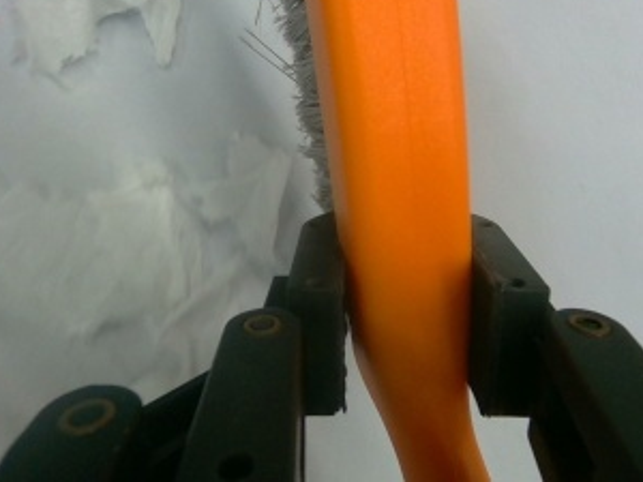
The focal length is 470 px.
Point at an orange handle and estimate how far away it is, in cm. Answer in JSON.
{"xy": [382, 11], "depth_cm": 7.1}
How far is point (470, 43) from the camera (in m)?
0.21
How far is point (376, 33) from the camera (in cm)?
7.2
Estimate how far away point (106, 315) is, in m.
0.16
